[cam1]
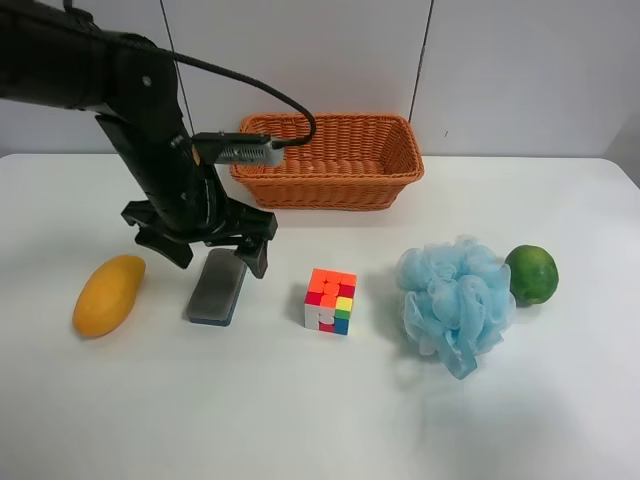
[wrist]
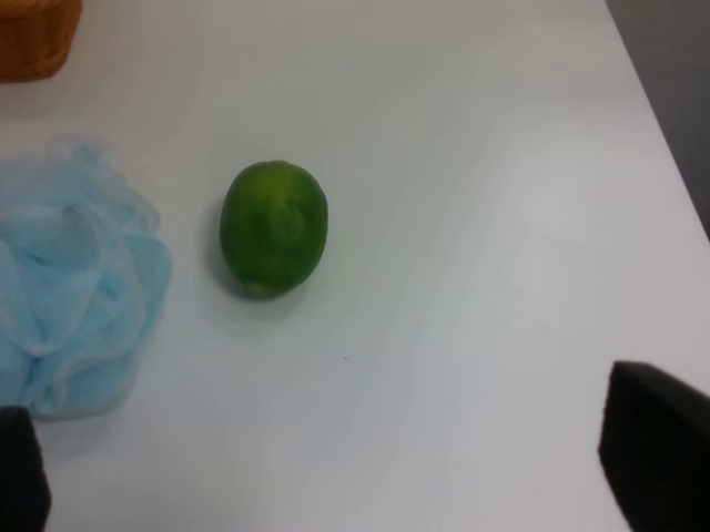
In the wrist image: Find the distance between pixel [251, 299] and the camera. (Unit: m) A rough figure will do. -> 0.30 metres
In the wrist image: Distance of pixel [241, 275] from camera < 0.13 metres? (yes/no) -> No
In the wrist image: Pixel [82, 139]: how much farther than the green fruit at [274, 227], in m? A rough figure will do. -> 0.05 metres
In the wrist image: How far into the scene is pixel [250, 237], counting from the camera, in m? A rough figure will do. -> 0.28 metres
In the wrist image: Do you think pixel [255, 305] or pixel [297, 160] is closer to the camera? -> Pixel [255, 305]
